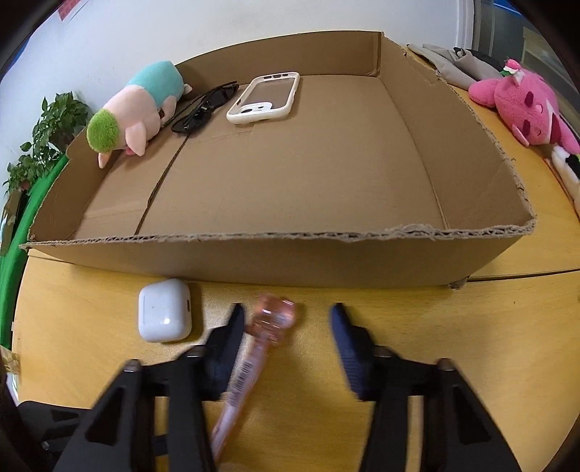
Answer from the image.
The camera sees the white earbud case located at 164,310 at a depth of 0.125 meters.
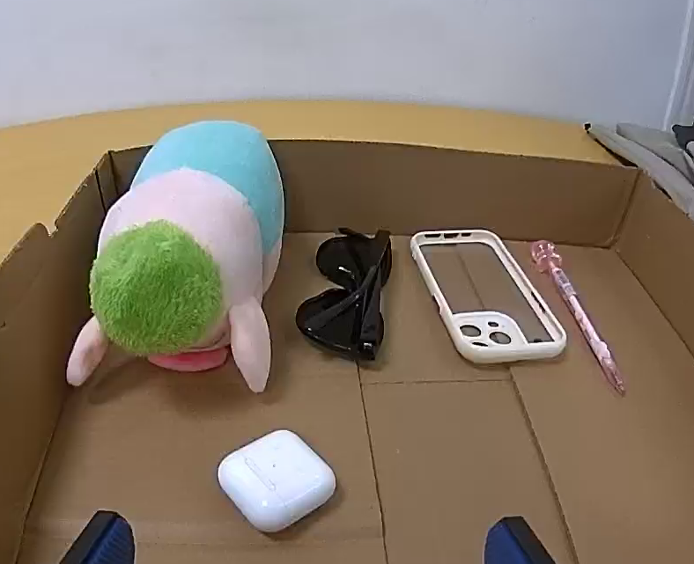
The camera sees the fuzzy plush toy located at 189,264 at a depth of 0.232 meters.
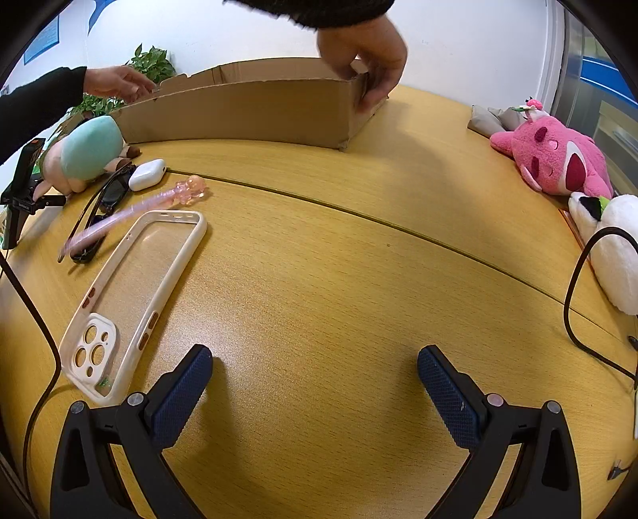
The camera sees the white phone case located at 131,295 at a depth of 0.130 meters.
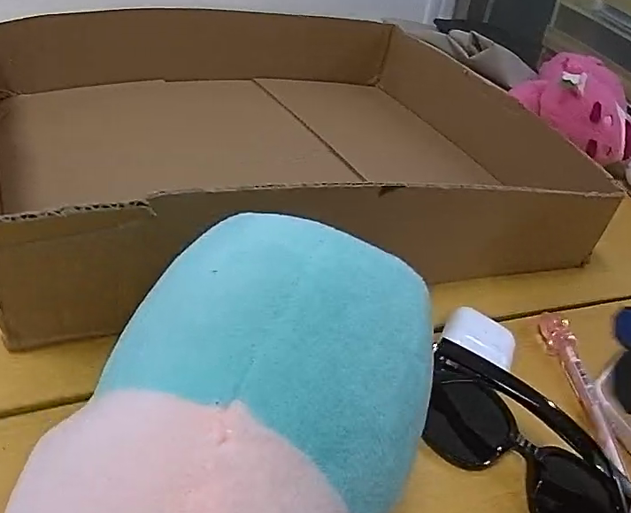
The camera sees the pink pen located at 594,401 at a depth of 0.289 meters.
